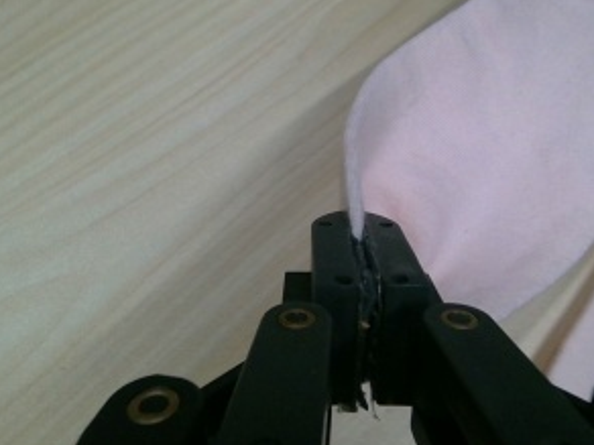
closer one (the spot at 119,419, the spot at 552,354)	spot at 119,419
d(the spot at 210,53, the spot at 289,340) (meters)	0.15
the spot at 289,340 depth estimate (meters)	0.07
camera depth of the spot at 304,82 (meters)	0.18
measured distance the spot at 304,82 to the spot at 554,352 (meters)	0.14
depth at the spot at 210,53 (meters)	0.18
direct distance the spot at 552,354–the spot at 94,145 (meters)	0.19
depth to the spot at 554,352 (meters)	0.16
